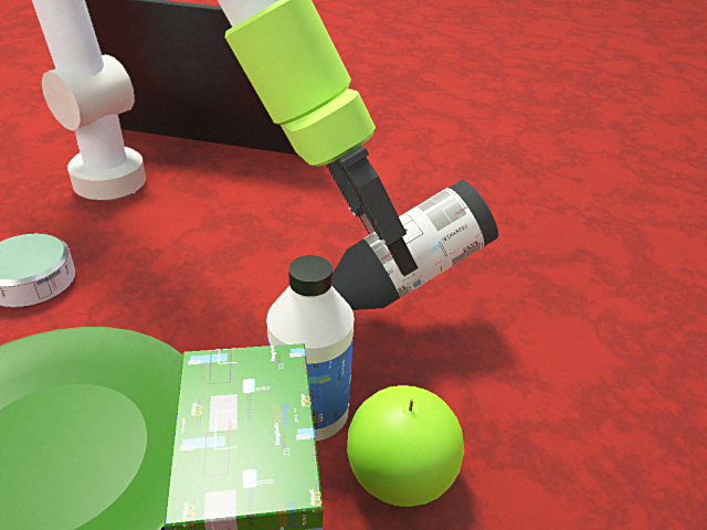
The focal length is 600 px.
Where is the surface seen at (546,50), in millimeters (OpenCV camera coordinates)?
(420, -468, 1303)

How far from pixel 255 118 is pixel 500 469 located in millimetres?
573

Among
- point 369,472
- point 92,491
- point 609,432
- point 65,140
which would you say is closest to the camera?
point 369,472

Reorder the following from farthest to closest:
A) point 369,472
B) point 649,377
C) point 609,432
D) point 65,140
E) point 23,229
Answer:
point 65,140 → point 23,229 → point 649,377 → point 609,432 → point 369,472

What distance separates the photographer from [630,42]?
1.375 metres

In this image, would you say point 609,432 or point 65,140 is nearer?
point 609,432

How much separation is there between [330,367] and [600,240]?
1.452ft

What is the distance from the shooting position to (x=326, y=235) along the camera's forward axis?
2.318 ft

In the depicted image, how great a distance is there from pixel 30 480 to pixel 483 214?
0.406 m

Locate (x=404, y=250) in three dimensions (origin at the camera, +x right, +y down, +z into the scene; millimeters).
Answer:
(42, -12, 488)

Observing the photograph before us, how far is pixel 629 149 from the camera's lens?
92.7 cm

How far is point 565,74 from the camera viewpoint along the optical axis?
1.185 m

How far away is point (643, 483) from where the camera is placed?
1.512 ft

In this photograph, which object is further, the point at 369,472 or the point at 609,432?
the point at 609,432

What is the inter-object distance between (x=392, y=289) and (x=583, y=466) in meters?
0.205

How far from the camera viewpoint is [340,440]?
1.575 feet

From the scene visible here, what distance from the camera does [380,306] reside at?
51.9cm

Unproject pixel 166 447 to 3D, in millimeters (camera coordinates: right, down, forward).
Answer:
(-143, 139, 456)

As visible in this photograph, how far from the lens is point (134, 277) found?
0.630 meters

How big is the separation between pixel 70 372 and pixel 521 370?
399mm

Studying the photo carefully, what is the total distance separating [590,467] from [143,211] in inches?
22.10

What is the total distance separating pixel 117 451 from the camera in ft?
1.504

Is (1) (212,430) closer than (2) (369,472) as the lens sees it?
Yes
